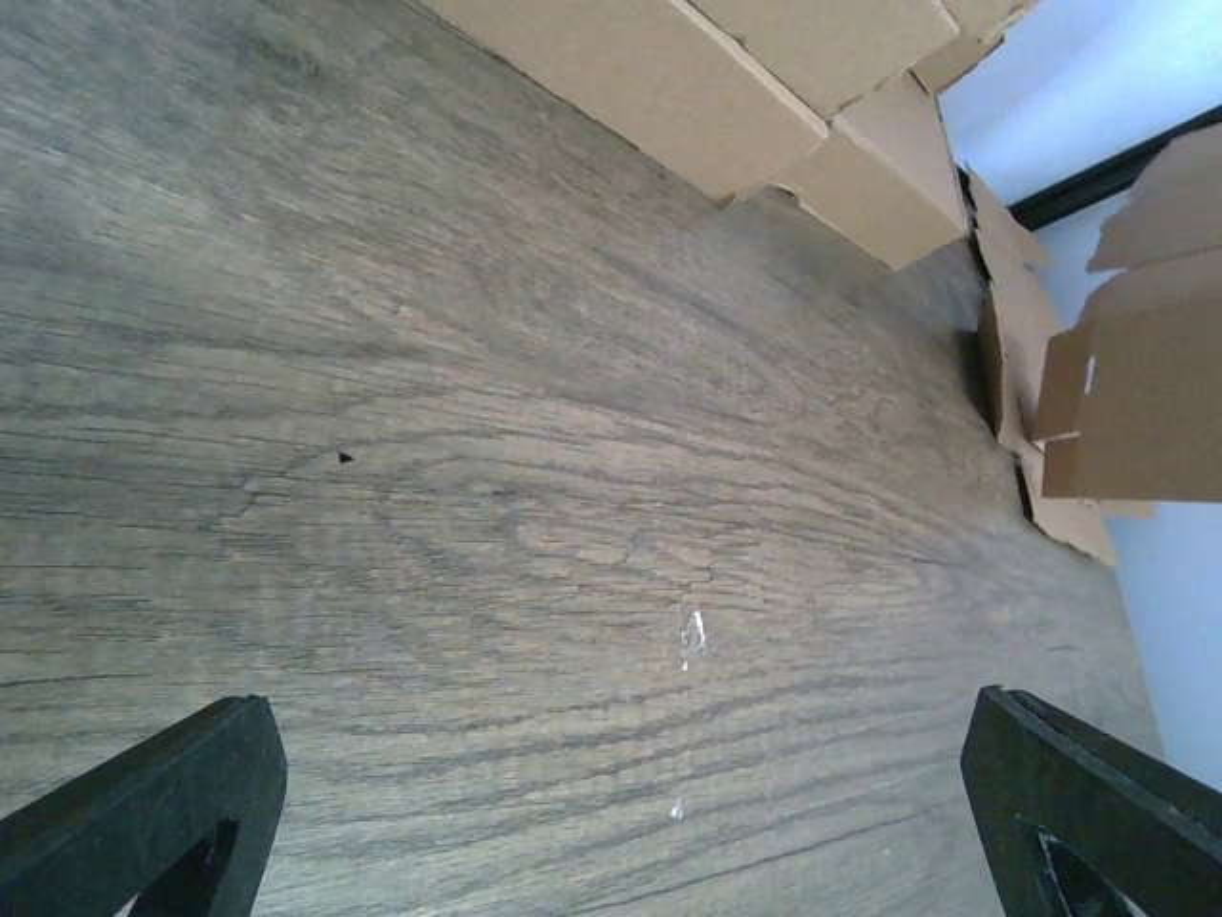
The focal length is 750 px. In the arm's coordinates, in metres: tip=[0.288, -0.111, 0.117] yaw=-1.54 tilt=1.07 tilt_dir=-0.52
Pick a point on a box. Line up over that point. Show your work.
Box: at (881, 180)
Where the gripper would land: (293, 760)
Offset right in the image ≈ 0.263 m
Offset up in the image ≈ 0.307 m
Image right, in the arm's axes = (cos(yaw), sin(yaw)) = (cos(-1.54), sin(-1.54)) = (0.031, -1.000)
Image up, in the arm's axes = (-sin(yaw), cos(yaw)) = (1.000, 0.031)
Move = offset right × image right + offset up × image up = 0.263 × (0.031, -1.000) + 0.307 × (1.000, 0.031) = (0.315, -0.253) m
Goal = tip + move = (0.288, -0.111) + (0.315, -0.253) = (0.603, -0.364) m
Length of the move = √(0.315² + (-0.253)²) = 0.404 m
Already lined up (within 0.02 m)? 0.404 ≥ 0.02, so no
